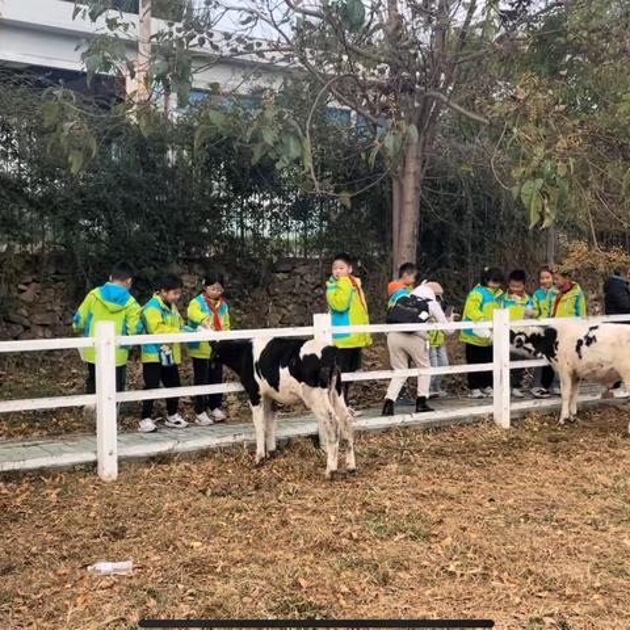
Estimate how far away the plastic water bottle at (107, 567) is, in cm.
450.0
